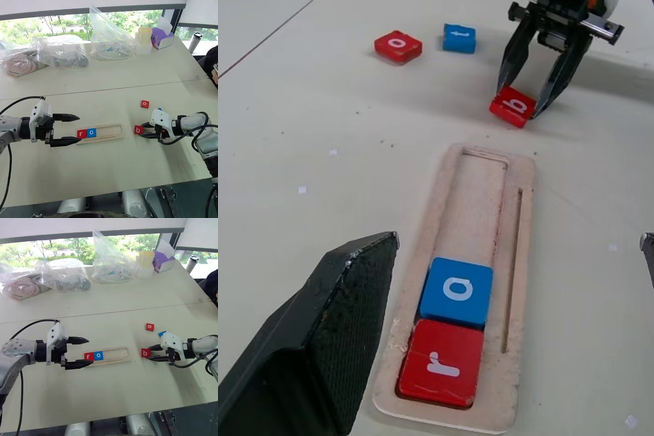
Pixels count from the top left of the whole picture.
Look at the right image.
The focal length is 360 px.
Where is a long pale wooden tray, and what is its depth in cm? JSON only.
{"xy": [473, 207], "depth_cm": 20.9}
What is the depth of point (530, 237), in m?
0.205
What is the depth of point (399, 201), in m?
0.207
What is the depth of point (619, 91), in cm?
33.1
